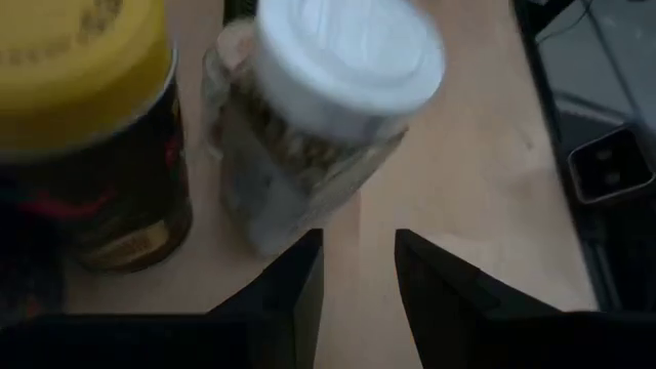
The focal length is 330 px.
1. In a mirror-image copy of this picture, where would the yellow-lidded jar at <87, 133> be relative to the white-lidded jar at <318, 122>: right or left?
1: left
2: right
2
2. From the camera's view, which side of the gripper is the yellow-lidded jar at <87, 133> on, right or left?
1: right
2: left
2
